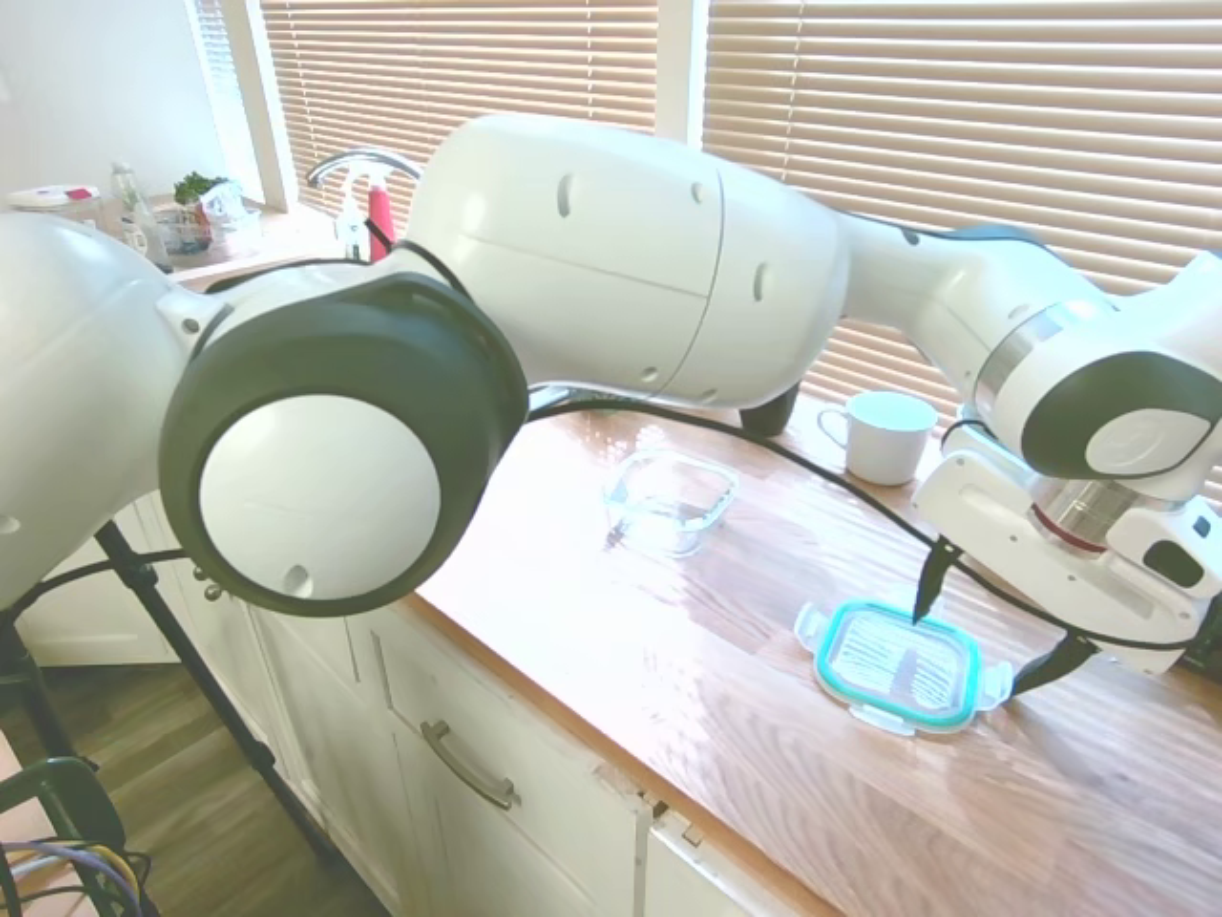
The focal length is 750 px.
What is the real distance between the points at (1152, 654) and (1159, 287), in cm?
24.5
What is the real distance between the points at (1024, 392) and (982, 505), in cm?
17.7
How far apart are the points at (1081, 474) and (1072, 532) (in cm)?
10.1
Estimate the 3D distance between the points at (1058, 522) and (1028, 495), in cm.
3.8
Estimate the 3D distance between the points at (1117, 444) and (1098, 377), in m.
0.041
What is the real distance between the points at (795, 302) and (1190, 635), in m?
0.375
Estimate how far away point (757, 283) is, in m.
0.281
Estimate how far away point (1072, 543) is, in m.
0.492
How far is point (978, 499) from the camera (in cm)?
54.8
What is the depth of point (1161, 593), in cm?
46.3
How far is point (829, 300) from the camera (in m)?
0.301
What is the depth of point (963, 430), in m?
0.554
